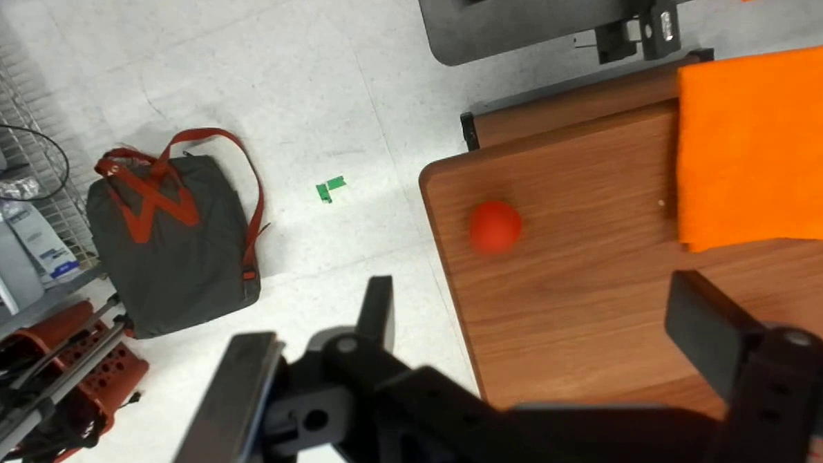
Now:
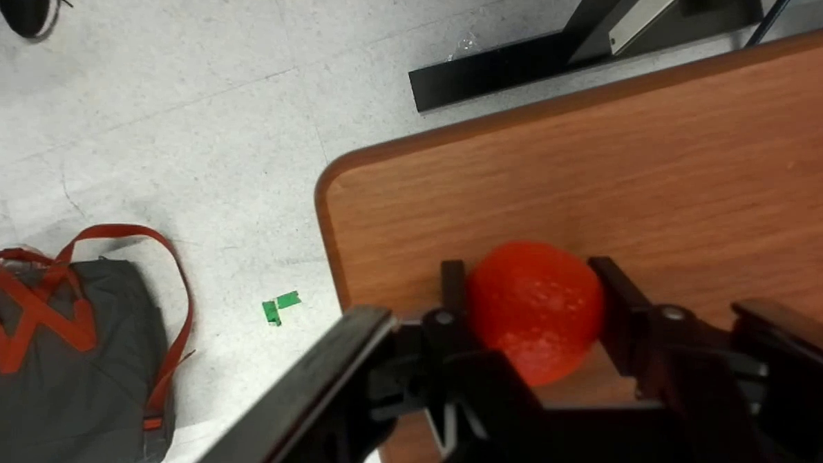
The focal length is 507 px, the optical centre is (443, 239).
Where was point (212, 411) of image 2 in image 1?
[285, 266]
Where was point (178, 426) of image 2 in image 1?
[262, 276]
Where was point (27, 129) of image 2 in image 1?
[107, 45]
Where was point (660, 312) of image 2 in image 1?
on the gripper
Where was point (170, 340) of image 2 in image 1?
[248, 215]
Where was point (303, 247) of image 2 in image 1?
[344, 141]
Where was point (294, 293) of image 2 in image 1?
[340, 177]
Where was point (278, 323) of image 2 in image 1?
[329, 201]
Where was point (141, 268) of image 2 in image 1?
[218, 160]
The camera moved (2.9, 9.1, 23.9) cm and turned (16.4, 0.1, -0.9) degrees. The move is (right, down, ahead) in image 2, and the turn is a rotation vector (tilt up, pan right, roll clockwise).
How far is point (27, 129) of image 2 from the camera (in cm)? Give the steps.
Same point in image 1: (107, 45)
Lens distortion: small
Corrected for the turn = (107, 45) rotated by (-16.4, -0.1, 0.9) degrees = (129, 194)
Shift in x = 129 - 27 = 102 px
Pixels from centre = 129 - 443 = -314 px
Depth = (focal length * move right - pixels from centre * move ahead) / shift = (507 * 2.9 - (-314) * 23.9) / 102 = (1470.3 - (-7504.6)) / 102 = 8974.9 / 102 = 88.0 cm
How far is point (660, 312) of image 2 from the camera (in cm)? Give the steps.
Same point in image 1: it moves with the camera, so can't triangulate
Estimated depth ≈ 12.9 cm
